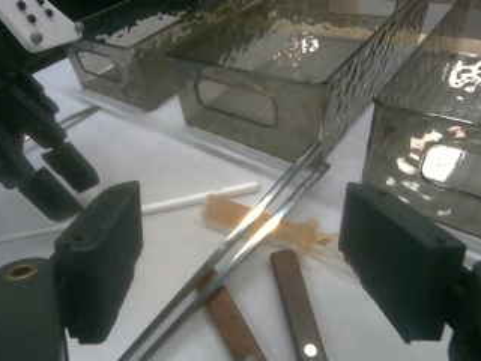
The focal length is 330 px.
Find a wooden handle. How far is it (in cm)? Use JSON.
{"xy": [292, 291], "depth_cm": 18.5}
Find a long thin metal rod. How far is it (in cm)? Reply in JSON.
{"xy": [311, 149], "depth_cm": 24.7}
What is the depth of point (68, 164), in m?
0.254
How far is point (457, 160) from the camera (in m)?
0.243
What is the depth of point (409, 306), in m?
0.073
